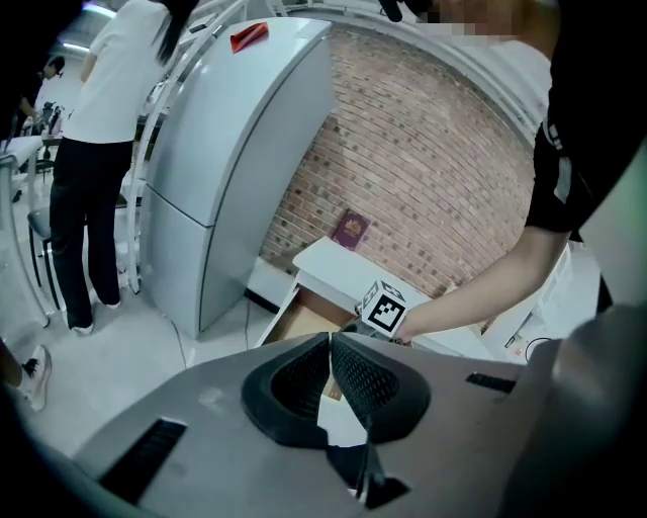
Input: Of the point at [352, 143] and the point at [435, 288], which one is farther from the camera? Tell me briefly.
Output: That would be the point at [435, 288].
Input: In this picture, how far from the camera is the point at [397, 288] (meters)? A rough figure will do. Tell me briefly.
Output: Looks like 0.76 m.
Input: Tell me how far into the scene the point at [405, 186] sits, measured from the camera. (in meters) A rough figure will do. Tell me briefly.
Output: Roughly 0.82 m from the viewpoint.
Input: what depth is the point at [443, 282] at
(in meters) A rough figure will do. Tell me briefly.
Output: Roughly 0.95 m.
Input: What's the depth of the point at [319, 165] in this frame (meters)? A rough figure will do. Tell me briefly.
Output: Roughly 0.85 m from the viewpoint.
Input: How far away does the point at [326, 124] sit from the point where this was shot (meters)? A rough figure will do. Tell me briefly.
Output: Depth: 0.77 m.
